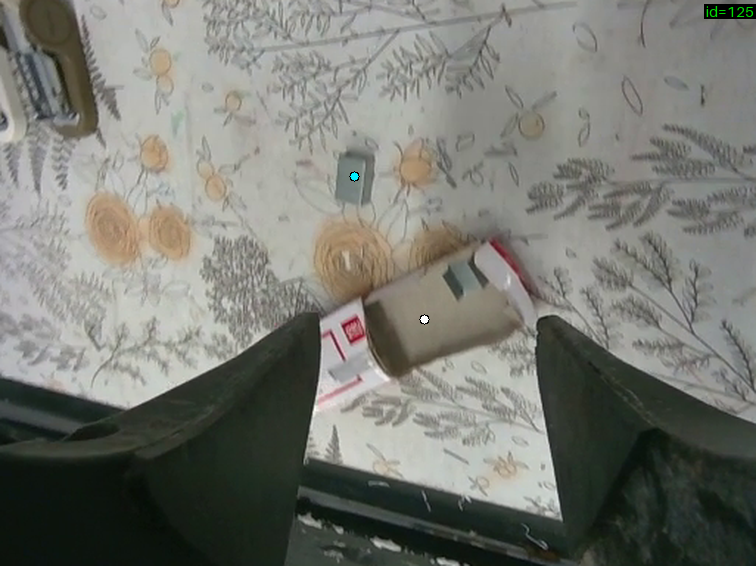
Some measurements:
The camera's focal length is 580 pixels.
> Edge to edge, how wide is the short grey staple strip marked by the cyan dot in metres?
0.016 metres.
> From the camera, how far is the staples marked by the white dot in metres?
0.241 metres.
